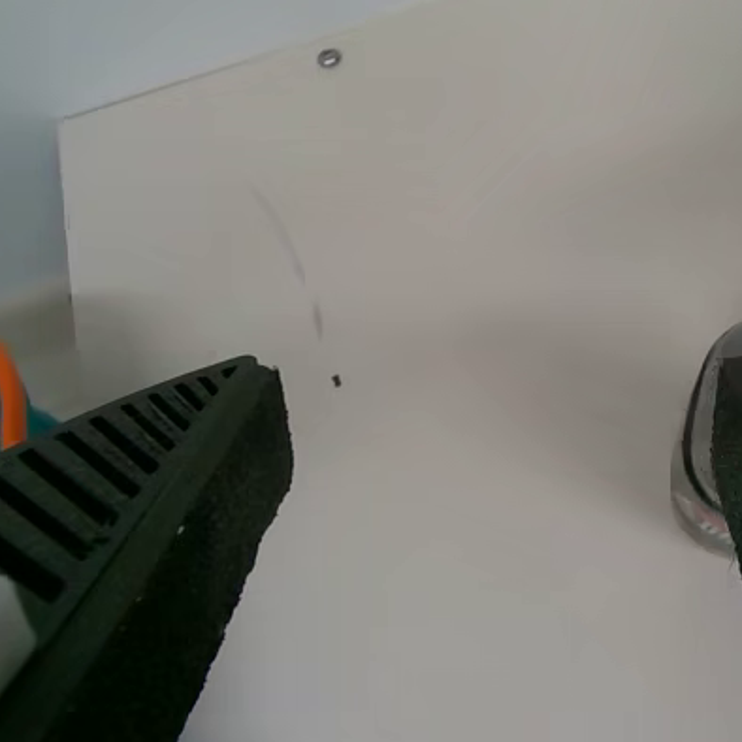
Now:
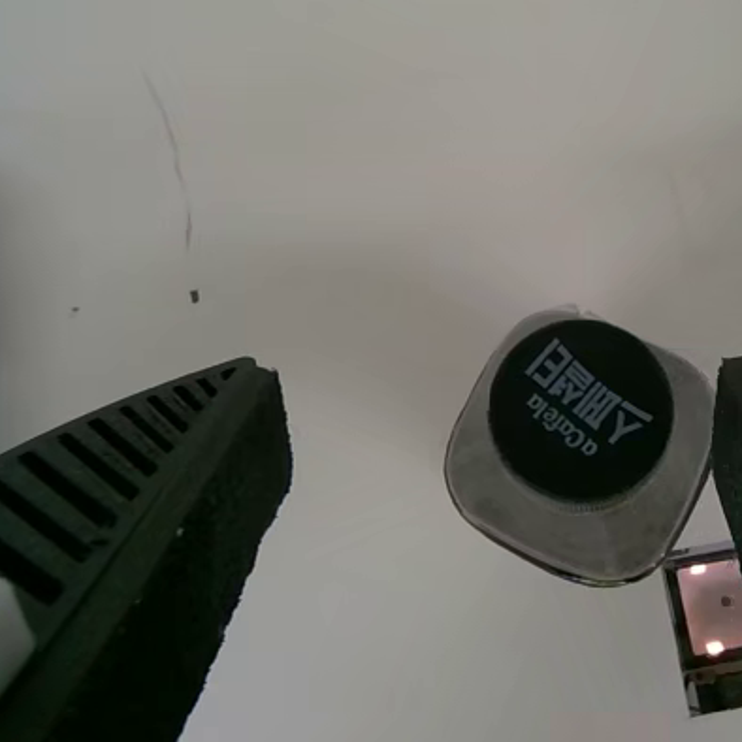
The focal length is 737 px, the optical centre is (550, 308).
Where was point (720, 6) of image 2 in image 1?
out of view
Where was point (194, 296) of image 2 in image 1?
[336, 380]
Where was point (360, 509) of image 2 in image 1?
[535, 552]
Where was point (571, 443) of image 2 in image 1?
out of view
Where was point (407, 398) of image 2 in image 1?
[557, 443]
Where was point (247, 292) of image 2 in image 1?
[386, 371]
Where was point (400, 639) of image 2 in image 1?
[599, 668]
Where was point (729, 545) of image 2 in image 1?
out of view
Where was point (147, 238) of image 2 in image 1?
[280, 335]
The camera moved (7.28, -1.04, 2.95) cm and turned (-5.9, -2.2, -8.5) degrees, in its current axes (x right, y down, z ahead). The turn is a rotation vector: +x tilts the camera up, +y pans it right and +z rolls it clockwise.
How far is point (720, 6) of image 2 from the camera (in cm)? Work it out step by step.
Same point in image 1: out of view, so can't triangulate
Estimated depth: about 37.6 cm
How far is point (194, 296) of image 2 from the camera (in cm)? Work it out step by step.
Same point in image 1: (336, 380)
Lens distortion: small
With the camera's turn undone = (336, 380) rotated by (5.9, 2.2, 8.5) degrees = (364, 274)
Parallax in x = 364 - 194 = 170 px
Pixels from centre = 364 - 550 = -186 px
Depth = (focal length * move right - pixels from centre * move ahead) / parallax = (737 * 7.28 - (-186) * 2.95) / 170 = (5365.36 - (-548.7)) / 170 = 5914.06 / 170 = 34.8 cm
